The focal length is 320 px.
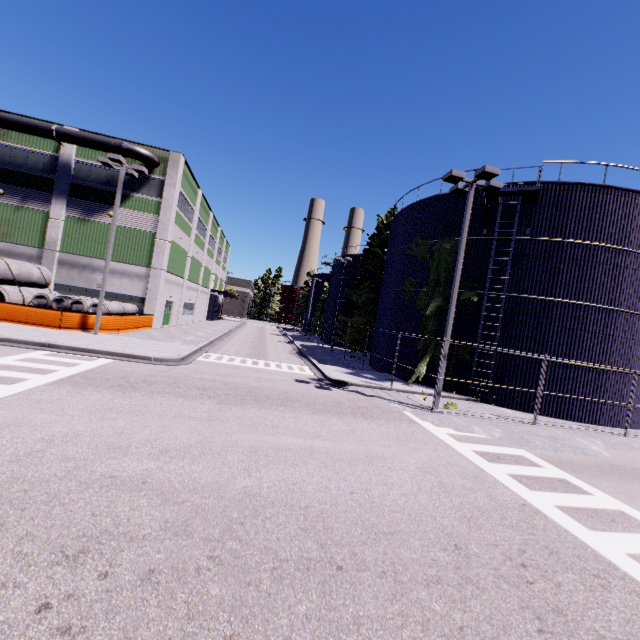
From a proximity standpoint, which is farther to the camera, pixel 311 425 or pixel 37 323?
pixel 37 323

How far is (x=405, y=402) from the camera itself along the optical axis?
14.4m

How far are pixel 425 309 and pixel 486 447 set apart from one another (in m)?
11.0

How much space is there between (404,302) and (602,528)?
1636 centimetres

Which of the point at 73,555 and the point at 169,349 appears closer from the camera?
the point at 73,555

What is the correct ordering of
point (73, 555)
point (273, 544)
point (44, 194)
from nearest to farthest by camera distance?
1. point (73, 555)
2. point (273, 544)
3. point (44, 194)

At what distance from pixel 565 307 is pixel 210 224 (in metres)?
40.2

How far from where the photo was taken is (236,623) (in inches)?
127

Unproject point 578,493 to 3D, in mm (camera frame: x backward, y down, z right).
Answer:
(-7809, 4234, 6308)

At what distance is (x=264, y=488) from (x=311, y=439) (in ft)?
9.26

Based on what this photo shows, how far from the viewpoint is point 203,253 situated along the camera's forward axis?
42.8 meters

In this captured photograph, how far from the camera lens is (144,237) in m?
27.0

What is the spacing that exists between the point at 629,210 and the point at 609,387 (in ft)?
30.0

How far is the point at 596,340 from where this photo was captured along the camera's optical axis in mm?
16406

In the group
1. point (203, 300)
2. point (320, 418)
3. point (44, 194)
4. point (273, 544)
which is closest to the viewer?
point (273, 544)

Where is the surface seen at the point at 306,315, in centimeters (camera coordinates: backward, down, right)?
(-6712, -94, -283)

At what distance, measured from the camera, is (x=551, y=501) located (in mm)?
7133

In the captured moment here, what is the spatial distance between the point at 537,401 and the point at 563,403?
3.81 m

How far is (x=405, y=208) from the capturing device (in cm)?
2342

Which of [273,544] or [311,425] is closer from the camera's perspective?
[273,544]

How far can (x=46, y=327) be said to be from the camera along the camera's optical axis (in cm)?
1770

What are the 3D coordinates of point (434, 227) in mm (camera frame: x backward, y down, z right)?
(-20438, -5908, 7313)

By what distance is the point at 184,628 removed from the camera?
3088mm
